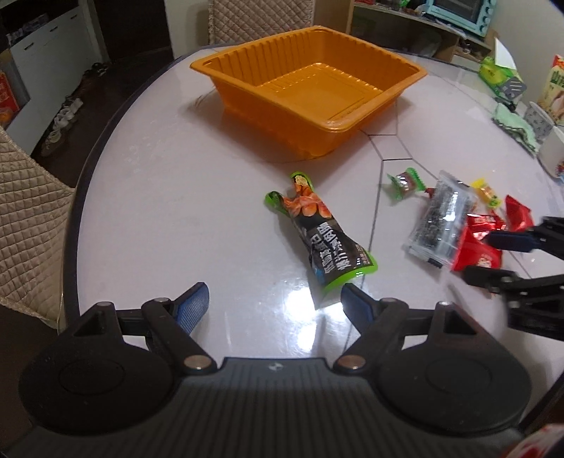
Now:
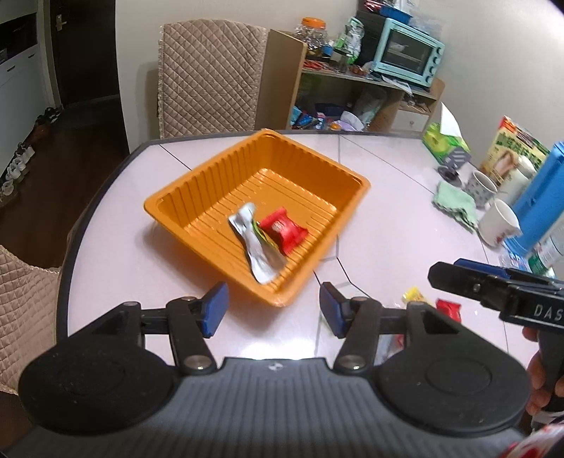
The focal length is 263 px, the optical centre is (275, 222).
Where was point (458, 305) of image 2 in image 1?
[529, 210]
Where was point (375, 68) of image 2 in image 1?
[428, 11]
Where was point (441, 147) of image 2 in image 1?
[497, 79]
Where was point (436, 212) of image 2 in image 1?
[496, 129]
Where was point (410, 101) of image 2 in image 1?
[465, 48]
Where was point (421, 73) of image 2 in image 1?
[475, 21]
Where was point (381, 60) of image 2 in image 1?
[434, 3]
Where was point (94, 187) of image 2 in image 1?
hidden
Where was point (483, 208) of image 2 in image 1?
[540, 141]
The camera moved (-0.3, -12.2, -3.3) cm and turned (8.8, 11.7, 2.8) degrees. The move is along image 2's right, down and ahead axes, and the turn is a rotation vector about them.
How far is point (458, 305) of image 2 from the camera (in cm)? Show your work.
In image 1: (529, 210)
Lens distortion: too large to triangulate
Depth by eye ≈ 31.5 cm
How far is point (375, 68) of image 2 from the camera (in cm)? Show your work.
In image 1: (428, 11)
Lens distortion: too large to triangulate
Depth by eye ≈ 102.3 cm
